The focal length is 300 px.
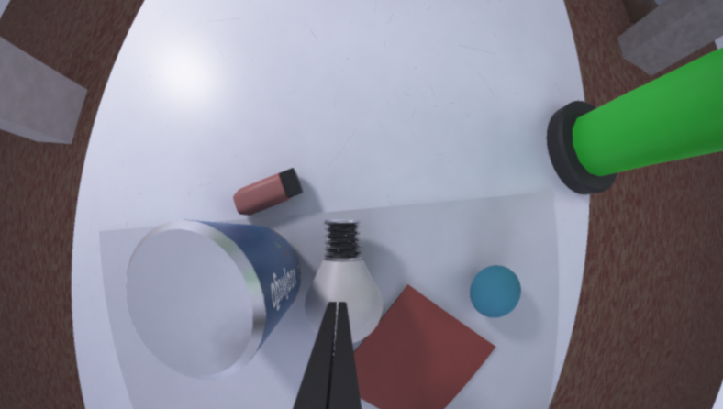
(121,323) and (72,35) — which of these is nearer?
(121,323)

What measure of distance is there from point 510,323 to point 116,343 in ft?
1.201

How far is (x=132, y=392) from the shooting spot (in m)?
0.197

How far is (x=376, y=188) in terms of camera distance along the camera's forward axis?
0.228 meters

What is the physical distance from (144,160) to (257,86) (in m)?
0.123

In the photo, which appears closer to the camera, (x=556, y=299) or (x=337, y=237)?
(x=337, y=237)

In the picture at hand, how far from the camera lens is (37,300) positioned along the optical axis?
959 millimetres

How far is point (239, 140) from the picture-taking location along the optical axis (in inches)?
8.89

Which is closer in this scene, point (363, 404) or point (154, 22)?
point (363, 404)

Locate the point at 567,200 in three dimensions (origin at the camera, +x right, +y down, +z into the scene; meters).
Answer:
(0.192, -0.004, 0.237)

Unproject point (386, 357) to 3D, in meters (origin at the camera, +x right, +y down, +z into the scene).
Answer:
(0.020, 0.118, 0.213)

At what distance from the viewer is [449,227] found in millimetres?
227

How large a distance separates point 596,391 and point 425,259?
71.88 inches

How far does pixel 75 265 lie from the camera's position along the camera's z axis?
0.206m

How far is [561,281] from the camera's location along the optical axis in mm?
230

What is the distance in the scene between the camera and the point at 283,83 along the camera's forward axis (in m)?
0.232

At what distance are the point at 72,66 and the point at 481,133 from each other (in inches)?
85.94
